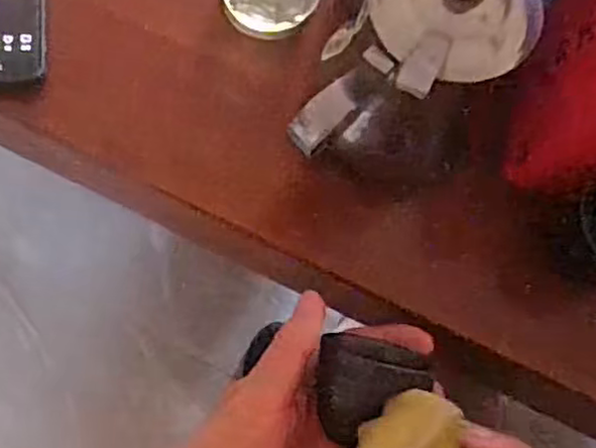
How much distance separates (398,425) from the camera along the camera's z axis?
0.293 m

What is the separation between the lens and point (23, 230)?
1.005 metres

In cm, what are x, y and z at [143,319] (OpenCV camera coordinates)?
(-23.8, 14.7, 101.5)

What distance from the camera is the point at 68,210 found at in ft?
3.363

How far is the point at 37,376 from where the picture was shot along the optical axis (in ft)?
3.175

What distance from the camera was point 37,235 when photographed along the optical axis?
1.008m

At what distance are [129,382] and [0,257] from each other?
0.916 feet

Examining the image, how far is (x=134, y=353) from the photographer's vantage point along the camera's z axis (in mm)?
1003

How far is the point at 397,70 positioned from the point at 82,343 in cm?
83.0

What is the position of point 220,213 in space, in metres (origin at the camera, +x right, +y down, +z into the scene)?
(-0.046, -0.006, 0.396)

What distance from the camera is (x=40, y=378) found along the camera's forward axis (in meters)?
0.968

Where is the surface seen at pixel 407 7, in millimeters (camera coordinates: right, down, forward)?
(43, -90, 301)

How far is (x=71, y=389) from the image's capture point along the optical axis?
3.203ft

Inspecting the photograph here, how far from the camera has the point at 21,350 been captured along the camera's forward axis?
96.8 centimetres

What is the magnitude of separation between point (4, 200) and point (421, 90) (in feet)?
2.878
